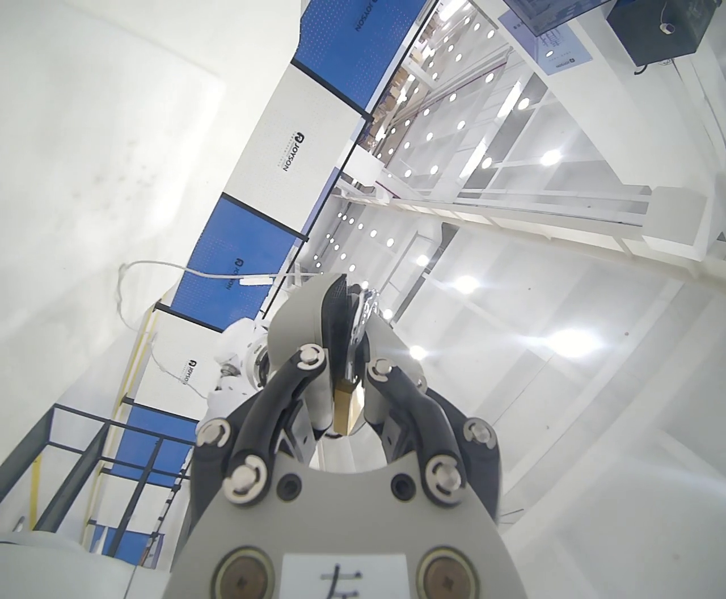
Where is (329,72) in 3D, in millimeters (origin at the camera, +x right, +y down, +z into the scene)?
(-226, -2248, 2581)

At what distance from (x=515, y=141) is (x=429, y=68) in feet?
18.342

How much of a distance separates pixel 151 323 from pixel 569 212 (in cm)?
727.8

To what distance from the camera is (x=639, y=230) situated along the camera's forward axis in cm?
348.6

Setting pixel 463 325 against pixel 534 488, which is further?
pixel 463 325

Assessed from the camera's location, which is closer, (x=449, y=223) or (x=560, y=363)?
(x=560, y=363)

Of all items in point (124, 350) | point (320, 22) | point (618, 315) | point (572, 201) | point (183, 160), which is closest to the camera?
point (183, 160)

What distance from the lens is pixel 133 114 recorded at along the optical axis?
0.583 ft

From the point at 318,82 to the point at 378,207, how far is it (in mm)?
7676

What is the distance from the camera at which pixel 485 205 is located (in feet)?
21.708

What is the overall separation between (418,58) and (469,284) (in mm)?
8834

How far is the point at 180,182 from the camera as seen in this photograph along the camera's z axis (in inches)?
13.03

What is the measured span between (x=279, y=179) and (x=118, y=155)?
301.9 centimetres

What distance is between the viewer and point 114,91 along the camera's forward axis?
149 mm

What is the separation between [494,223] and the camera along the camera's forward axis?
6.250 metres

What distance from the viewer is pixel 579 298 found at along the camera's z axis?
15.054 ft

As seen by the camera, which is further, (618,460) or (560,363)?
(560,363)

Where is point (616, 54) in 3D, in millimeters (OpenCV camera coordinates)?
(2297, -2132, 2016)

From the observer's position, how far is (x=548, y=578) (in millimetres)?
3172

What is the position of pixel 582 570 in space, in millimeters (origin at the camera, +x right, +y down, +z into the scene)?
(2813, 3306, 2871)

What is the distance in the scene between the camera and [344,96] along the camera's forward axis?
8.811 ft

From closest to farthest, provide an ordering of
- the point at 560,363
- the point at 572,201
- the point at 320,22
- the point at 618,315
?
the point at 320,22 < the point at 618,315 < the point at 560,363 < the point at 572,201

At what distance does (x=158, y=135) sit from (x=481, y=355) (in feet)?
20.987
